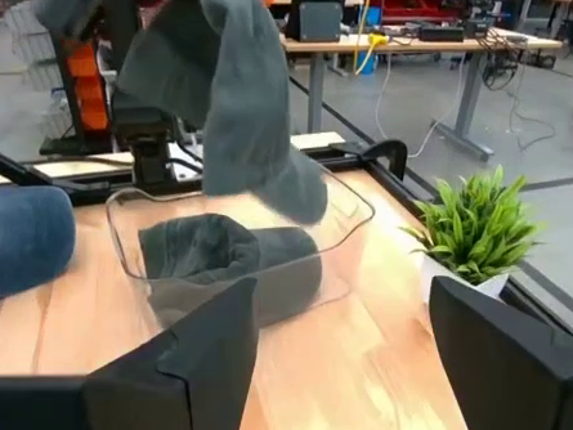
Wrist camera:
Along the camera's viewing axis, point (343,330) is 43.6 centimetres out.
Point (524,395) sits 6.5 centimetres from the camera.
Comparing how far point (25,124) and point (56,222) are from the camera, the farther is point (25,124).
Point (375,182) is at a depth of 71.6 centimetres.
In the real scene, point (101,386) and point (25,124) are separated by 354.5 centimetres, point to point.
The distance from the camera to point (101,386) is 3.9 centimetres.
